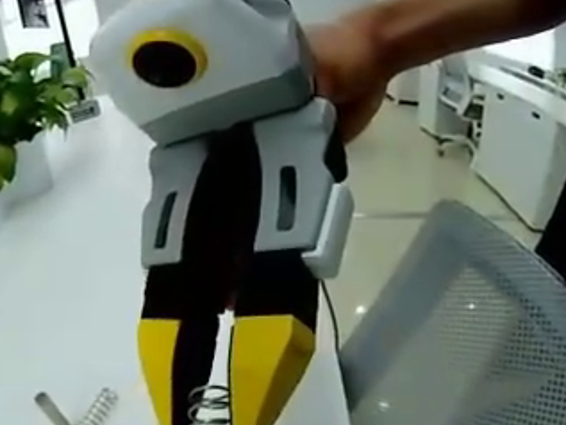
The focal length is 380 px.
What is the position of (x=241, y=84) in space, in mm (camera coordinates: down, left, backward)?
(-47, 13, -133)

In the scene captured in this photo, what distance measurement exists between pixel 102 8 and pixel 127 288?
231.14 inches

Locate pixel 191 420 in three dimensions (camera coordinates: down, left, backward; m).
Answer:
(0.070, 0.030, -0.111)

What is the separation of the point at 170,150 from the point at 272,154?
0.171 feet

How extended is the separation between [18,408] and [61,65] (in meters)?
0.61

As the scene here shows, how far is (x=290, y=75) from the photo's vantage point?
0.13 meters

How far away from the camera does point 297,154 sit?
13.8 centimetres

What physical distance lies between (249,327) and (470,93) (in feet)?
9.80

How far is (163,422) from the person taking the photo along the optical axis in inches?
4.24

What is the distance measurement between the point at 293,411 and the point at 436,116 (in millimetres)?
3354

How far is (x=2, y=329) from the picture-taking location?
333mm

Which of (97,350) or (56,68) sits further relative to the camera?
(56,68)

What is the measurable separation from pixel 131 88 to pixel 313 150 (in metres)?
0.07

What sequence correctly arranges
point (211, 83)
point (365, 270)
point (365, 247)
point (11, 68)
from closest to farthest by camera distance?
point (211, 83)
point (11, 68)
point (365, 270)
point (365, 247)

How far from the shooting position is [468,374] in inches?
8.79

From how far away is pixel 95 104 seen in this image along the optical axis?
1.24 metres

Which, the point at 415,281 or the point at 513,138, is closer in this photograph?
the point at 415,281

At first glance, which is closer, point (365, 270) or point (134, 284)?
point (134, 284)

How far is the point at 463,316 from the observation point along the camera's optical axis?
235 mm

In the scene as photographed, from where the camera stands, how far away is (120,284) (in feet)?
1.31

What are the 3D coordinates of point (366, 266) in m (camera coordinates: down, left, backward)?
(0.233, -0.385, -1.688)

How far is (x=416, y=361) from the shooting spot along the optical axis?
0.26 m

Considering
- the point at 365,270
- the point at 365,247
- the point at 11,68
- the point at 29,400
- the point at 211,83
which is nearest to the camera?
the point at 211,83
